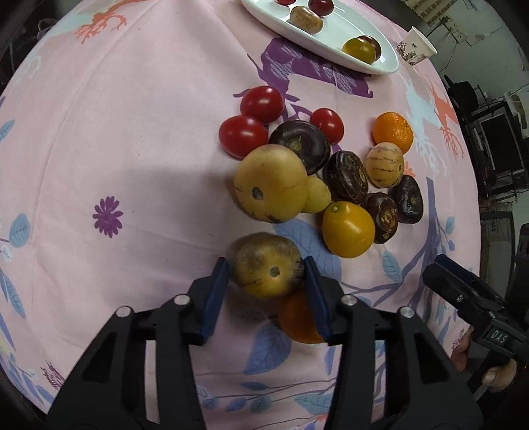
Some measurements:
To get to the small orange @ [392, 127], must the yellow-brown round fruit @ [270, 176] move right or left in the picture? right
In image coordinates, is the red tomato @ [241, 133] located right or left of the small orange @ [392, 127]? left
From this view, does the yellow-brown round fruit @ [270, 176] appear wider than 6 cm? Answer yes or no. no
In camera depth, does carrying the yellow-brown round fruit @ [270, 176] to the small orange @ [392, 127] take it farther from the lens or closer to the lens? farther
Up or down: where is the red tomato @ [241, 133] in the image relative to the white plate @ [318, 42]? down
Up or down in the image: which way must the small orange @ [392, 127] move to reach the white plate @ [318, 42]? up
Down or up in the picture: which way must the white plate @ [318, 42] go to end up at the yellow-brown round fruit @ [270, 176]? down
